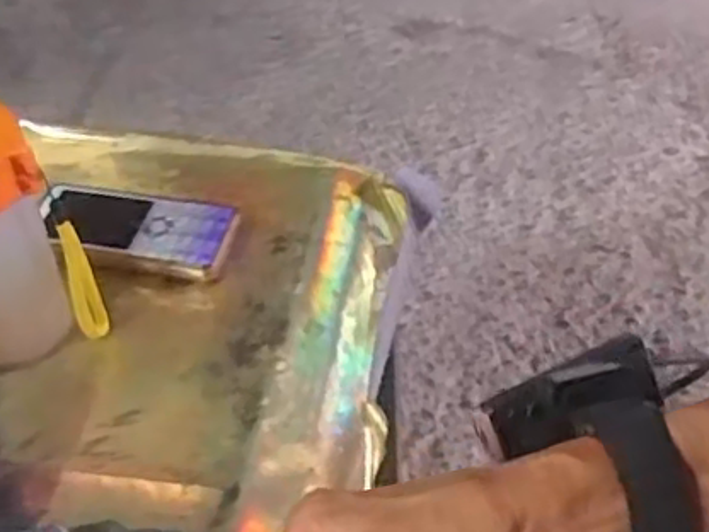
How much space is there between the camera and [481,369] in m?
1.188

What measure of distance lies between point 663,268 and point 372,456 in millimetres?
890

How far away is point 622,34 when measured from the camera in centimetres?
170.9

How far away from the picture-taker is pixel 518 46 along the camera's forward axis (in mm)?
1706

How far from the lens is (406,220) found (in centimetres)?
60.2

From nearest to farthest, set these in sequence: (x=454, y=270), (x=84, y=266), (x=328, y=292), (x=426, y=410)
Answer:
(x=84, y=266), (x=328, y=292), (x=426, y=410), (x=454, y=270)

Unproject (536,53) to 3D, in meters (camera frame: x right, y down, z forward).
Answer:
(0.321, -0.376, 1.697)

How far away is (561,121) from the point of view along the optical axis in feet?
5.090

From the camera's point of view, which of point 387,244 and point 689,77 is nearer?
point 387,244

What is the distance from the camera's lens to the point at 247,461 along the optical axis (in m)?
0.450

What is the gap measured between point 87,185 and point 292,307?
0.585 feet

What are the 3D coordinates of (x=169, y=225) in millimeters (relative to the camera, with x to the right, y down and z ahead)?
(-108, -23, 550)

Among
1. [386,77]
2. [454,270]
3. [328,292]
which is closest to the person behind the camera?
[328,292]

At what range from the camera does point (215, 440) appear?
18.13 inches

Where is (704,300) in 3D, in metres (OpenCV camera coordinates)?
(0.449, 0.045, 1.238)

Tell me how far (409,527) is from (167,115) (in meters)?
1.414

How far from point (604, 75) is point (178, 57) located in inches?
30.17

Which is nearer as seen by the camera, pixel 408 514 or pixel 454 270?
pixel 408 514

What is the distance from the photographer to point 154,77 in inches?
66.65

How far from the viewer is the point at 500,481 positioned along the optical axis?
307 millimetres

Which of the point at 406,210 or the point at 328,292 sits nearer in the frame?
the point at 328,292

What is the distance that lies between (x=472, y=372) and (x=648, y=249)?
0.327 meters

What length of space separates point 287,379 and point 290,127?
3.606ft
